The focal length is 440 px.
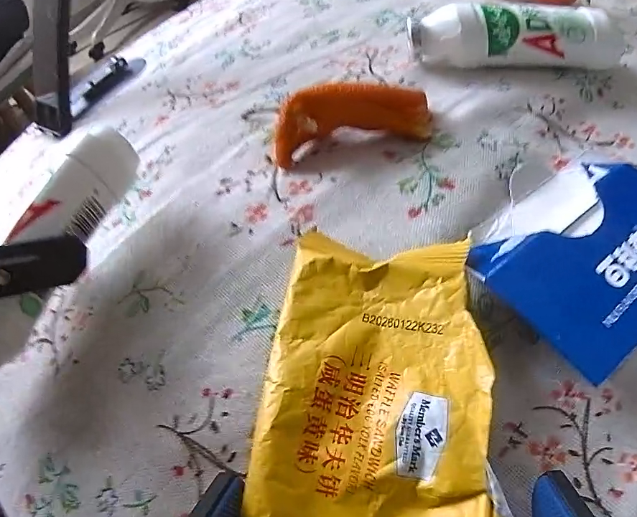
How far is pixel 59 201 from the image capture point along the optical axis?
148mm

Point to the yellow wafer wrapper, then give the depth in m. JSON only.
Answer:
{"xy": [382, 432], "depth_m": 0.105}

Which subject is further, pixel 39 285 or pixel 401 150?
pixel 401 150

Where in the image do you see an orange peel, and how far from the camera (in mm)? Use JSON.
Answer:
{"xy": [353, 120], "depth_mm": 179}

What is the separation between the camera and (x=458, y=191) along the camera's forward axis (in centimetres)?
16.1

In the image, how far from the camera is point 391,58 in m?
0.230

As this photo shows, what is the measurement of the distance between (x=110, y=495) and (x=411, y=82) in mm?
222

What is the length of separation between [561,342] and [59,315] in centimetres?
19.3

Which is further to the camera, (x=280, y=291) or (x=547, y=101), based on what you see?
(x=547, y=101)

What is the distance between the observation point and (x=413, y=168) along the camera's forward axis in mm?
172

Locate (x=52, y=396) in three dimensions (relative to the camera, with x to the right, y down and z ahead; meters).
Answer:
(-0.109, 0.047, 0.148)

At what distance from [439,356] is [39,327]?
17.0cm

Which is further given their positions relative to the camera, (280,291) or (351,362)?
(280,291)

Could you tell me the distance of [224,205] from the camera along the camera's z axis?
18.3 cm

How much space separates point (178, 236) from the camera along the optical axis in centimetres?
17.9

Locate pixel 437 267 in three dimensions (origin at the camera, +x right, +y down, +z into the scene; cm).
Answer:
(3.5, 0.2, 12.7)

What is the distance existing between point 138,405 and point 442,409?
0.101m

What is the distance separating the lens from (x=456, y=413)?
0.102 metres

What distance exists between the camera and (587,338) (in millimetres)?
104
